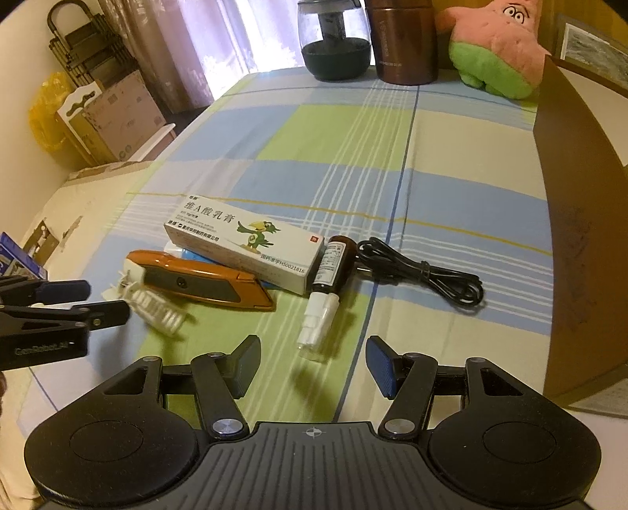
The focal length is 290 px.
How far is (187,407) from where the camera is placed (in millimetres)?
172

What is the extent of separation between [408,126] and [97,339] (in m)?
0.43

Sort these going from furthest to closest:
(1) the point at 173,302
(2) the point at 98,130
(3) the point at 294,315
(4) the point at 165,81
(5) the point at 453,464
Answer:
1. (4) the point at 165,81
2. (2) the point at 98,130
3. (1) the point at 173,302
4. (3) the point at 294,315
5. (5) the point at 453,464

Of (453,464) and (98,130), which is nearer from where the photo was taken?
(453,464)

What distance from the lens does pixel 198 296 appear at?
0.22 meters

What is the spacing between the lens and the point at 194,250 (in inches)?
9.05

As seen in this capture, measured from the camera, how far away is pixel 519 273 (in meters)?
0.19

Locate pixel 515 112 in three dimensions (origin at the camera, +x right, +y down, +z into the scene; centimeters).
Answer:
(29.6, -23.3, 30.6)

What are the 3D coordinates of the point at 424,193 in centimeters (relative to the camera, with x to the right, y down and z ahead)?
(10.3, -7.3, 25.4)

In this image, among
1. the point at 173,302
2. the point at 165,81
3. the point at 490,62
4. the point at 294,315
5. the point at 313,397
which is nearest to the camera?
the point at 313,397

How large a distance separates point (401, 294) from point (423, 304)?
1.8 cm

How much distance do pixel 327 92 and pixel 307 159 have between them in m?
0.19

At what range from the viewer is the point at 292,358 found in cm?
19.5

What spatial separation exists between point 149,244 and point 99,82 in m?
1.77

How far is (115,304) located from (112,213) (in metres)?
0.26

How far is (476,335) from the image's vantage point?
17.4cm

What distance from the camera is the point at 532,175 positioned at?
23.8 centimetres

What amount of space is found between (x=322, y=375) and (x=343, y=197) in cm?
16.4

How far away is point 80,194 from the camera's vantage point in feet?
3.67

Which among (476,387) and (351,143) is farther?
(351,143)

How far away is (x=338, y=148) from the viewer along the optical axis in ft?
1.04

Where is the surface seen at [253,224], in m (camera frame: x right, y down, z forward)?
(-0.045, -0.036, 0.218)

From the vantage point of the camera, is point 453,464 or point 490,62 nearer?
point 453,464
